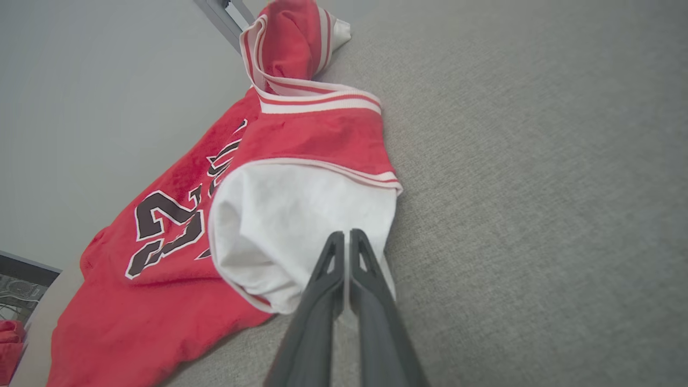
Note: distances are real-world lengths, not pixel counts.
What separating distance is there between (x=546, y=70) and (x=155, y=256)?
0.287m

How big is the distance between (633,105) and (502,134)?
5.0 cm

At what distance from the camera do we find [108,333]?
20.1 centimetres

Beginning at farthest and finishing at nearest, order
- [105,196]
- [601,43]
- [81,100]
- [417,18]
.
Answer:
1. [105,196]
2. [81,100]
3. [417,18]
4. [601,43]

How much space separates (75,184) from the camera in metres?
0.691

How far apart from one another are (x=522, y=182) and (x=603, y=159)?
3.0 centimetres

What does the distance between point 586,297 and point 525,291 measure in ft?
0.058

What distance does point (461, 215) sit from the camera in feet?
0.387

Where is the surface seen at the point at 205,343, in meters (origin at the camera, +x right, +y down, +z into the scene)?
(-0.076, 0.082, 0.146)

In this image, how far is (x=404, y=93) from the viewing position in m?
0.179

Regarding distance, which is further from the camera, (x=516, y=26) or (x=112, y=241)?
(x=112, y=241)

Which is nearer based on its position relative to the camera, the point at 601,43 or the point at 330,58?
the point at 601,43

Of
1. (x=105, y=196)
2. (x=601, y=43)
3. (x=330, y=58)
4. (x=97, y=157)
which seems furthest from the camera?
(x=105, y=196)

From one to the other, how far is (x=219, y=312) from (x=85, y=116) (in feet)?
2.372

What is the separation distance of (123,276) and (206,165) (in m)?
0.118

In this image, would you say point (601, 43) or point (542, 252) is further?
point (601, 43)

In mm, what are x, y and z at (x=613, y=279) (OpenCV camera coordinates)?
(90, 28, 84)

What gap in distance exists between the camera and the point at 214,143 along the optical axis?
0.905ft

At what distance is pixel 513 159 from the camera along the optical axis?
118mm

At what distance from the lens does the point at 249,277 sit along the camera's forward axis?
10.5cm

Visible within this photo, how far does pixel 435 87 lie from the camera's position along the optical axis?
0.167m

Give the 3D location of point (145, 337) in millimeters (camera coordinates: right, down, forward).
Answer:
(-137, 99, 182)

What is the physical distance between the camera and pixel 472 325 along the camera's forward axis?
0.097 meters
